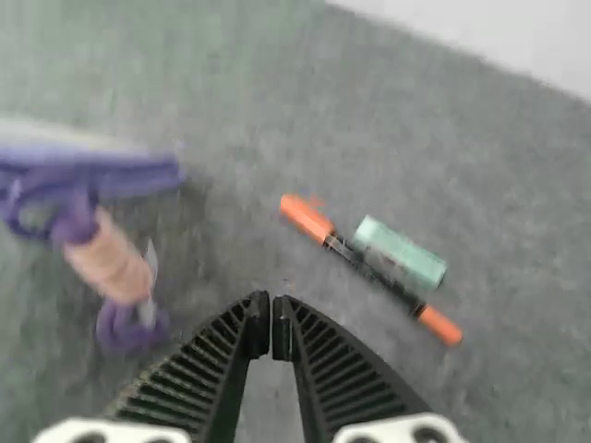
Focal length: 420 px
the eraser near [401, 251] distance from viewpoint: 10.5 inches.
depth at the point at [383, 329]: 10.0 inches.
the eraser near [401, 251] distance from the point at [358, 332]: 2.3 inches.
camera depth of the point at [355, 180]: 12.2 inches.
the point at [304, 286] z-depth: 10.3 inches.
the point at [441, 133] depth (from camera): 13.6 inches.
the point at [355, 180] to the point at [441, 133] dist: 3.6 inches.
